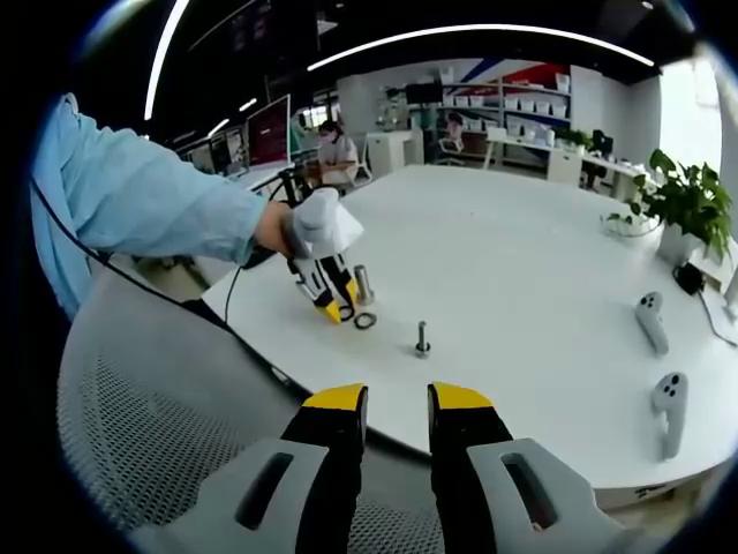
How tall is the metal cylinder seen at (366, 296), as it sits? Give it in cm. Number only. 6.5
